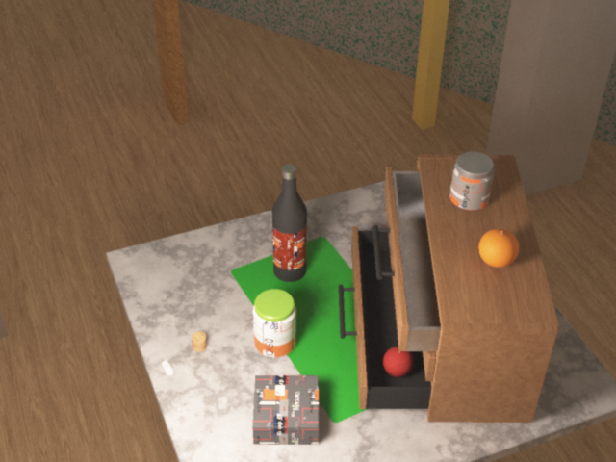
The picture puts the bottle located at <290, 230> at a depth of 2.07 m.
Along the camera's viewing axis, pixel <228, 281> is 2.17 m out.
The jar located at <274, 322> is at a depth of 1.94 m.
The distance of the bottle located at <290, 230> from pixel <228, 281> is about 0.21 m.
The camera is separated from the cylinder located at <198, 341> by 2.00 m.
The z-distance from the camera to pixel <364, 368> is 1.88 m.
